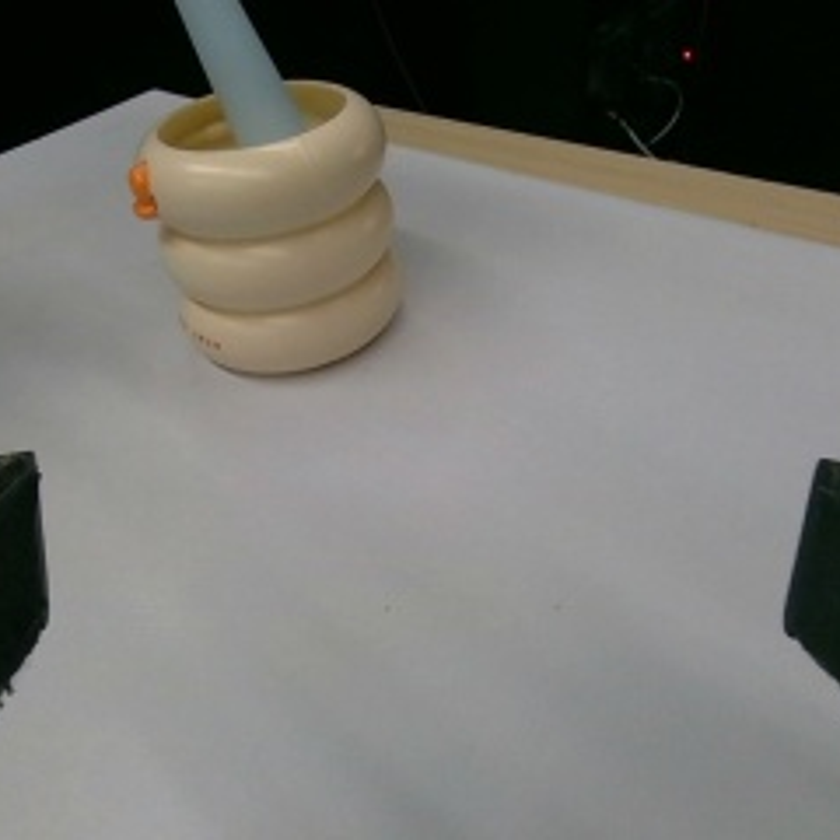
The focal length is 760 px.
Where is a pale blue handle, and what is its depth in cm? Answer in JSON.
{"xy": [264, 120], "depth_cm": 30.5}
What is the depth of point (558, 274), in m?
0.366
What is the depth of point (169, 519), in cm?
28.0
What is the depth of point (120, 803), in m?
0.203
